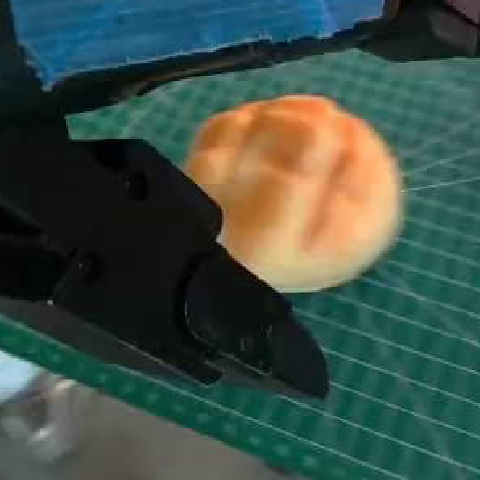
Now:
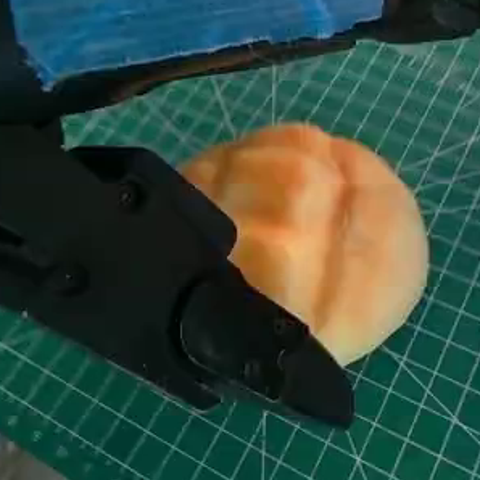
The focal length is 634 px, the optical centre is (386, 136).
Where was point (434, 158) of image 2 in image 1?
[430, 144]
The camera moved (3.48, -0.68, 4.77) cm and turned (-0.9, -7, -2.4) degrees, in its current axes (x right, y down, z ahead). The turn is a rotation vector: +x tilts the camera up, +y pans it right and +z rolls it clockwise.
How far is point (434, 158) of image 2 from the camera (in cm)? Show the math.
Same point in image 1: (430, 144)
Lens distortion: small
With the camera's turn undone = (430, 144) rotated by (0.9, 7, 2.4) degrees = (509, 138)
Parallax in x = 509 − 434 = 75 px
Pixels from centre = 509 − 386 = 123 px
Depth = (focal length × move right − pixels from centre × move ahead) ÷ parallax = (634 × 3.48 − 123 × 4.77) ÷ 75 = (2206.32 − 586.71) ÷ 75 = 1619.61 ÷ 75 = 21.6 cm
